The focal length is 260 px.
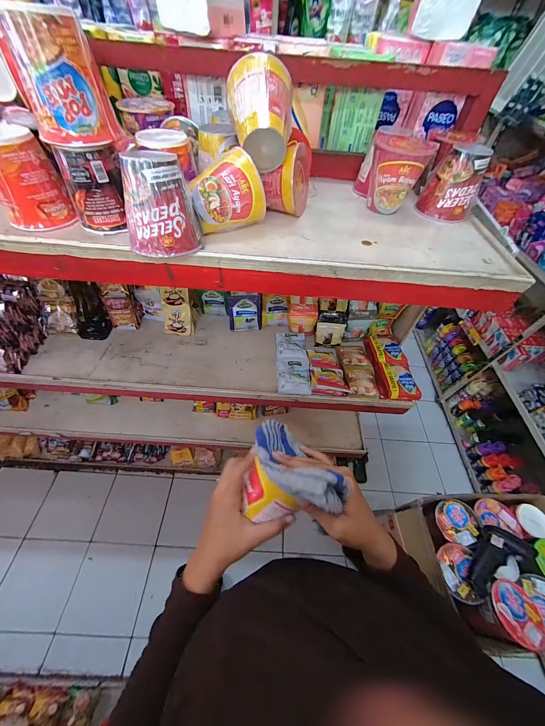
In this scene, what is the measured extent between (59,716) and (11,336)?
1243mm

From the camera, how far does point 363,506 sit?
30.6 cm

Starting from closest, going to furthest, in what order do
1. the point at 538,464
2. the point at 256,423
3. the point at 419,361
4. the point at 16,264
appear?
the point at 16,264, the point at 256,423, the point at 538,464, the point at 419,361

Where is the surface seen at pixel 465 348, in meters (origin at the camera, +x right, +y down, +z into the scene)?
(1.249, -0.091, 1.659)

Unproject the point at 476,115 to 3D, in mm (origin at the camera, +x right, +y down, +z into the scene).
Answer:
(419, -510, 528)

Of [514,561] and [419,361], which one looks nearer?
[514,561]

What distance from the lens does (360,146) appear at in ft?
2.004

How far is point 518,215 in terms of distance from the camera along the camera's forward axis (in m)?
1.341

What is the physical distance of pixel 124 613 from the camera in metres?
1.097

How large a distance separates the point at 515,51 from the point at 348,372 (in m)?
1.693

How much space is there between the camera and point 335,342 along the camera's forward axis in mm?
794

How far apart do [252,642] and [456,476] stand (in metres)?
1.714

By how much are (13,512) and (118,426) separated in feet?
2.882

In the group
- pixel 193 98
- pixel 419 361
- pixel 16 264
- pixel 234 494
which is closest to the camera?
pixel 234 494

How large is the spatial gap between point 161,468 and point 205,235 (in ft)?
4.305

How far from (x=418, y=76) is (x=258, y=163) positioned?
1.274 ft

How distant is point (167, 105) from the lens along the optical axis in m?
0.505

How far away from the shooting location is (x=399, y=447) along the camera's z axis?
159.4 cm

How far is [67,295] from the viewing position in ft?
2.432

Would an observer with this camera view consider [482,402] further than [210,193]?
Yes

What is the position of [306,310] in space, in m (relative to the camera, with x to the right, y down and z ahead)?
(0.100, -0.154, 0.760)

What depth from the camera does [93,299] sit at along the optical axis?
2.763 feet

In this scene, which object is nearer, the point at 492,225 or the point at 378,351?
the point at 492,225
